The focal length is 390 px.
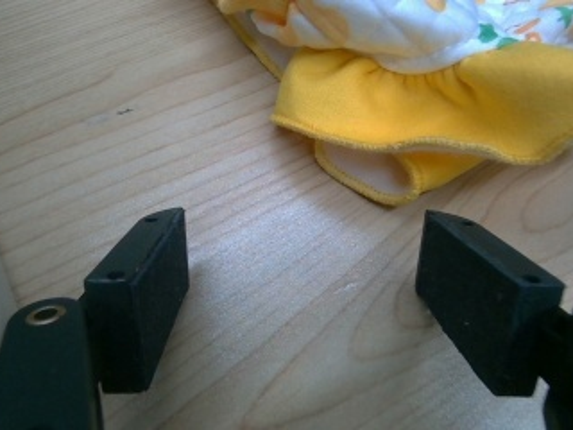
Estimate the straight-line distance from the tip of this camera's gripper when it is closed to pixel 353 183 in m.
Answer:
0.024

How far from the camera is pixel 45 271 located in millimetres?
104

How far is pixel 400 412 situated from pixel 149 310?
0.211 feet

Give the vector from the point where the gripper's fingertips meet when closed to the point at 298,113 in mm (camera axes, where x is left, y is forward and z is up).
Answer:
(1, 2, 36)

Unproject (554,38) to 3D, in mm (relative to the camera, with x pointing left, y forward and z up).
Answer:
(-81, 121, 53)

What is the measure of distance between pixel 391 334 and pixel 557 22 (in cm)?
10.5

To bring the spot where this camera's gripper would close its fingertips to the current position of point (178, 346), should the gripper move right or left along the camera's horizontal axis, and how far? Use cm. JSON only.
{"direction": "left", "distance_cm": 3.2}

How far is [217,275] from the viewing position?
106 mm

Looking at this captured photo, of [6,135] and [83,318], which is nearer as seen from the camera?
[83,318]

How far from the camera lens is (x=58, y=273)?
0.340ft

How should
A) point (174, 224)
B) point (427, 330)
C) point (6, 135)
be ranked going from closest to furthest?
point (174, 224), point (427, 330), point (6, 135)

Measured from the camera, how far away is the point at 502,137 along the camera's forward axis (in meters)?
0.098

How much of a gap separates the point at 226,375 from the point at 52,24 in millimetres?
158

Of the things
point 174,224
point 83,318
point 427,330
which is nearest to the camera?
point 83,318

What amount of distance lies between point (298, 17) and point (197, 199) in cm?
6.2

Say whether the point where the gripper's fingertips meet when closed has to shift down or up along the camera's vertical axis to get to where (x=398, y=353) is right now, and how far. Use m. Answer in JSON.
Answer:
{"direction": "down", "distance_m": 0.029}

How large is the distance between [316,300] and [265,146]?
54 mm

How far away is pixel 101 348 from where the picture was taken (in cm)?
6.4

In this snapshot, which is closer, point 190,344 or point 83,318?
point 83,318

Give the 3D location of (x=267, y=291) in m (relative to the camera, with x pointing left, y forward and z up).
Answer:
(0.005, 0.105, -0.021)

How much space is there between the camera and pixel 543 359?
0.066 m

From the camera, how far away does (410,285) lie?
4.27 inches

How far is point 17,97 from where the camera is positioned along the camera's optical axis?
0.134 meters

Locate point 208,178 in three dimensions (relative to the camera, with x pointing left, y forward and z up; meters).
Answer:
(0.025, 0.122, 0.012)

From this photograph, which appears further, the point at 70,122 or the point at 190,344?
the point at 70,122

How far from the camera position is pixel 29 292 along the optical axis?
0.101 meters
